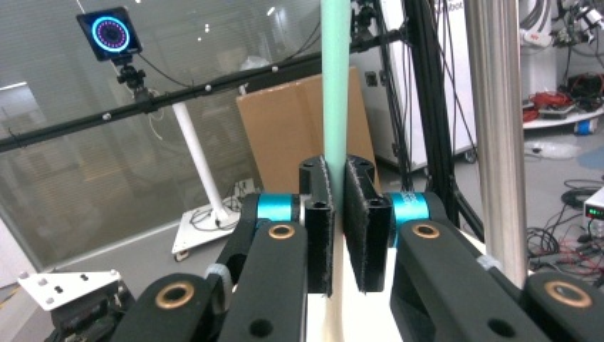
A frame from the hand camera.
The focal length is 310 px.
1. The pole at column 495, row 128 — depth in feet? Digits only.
0.5
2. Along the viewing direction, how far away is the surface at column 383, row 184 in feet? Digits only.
7.7
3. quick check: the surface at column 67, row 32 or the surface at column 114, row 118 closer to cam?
surface at column 114, row 118
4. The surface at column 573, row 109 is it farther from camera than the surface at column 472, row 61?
yes
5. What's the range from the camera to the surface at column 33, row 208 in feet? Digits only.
7.8
